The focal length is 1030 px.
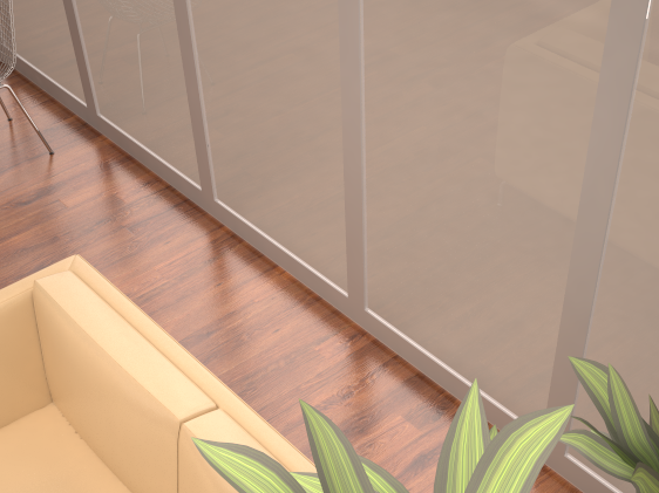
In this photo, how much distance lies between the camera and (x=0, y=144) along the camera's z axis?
17.7 feet

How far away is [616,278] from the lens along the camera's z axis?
292 centimetres

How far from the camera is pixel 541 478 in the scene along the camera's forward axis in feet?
11.5

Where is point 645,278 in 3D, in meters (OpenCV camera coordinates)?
(0.86, 0.09, 2.83)

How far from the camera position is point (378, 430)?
3.73 m

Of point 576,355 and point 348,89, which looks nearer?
point 576,355

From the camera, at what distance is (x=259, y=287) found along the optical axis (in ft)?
14.5

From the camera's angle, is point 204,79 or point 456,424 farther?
point 204,79

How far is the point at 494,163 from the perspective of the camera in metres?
3.13

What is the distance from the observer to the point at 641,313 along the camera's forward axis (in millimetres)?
2897

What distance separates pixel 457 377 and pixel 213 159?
1.52 meters

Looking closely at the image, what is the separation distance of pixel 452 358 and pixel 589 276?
34.1 inches

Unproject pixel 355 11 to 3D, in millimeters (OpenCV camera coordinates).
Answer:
(82, -725, 3347)

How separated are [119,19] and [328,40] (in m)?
1.52

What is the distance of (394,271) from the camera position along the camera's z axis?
3.80m

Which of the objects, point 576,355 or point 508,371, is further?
point 508,371

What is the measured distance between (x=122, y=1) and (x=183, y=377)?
2.32 meters

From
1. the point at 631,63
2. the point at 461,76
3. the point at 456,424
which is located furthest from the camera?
the point at 461,76

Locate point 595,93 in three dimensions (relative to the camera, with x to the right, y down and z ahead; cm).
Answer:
(68, -39, 272)

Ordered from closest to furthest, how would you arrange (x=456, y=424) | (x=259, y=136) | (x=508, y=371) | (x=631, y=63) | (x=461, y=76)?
(x=456, y=424), (x=631, y=63), (x=461, y=76), (x=508, y=371), (x=259, y=136)

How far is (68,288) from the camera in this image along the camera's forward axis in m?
3.13

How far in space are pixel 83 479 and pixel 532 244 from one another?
1.53 m

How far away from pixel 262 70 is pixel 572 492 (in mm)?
1894
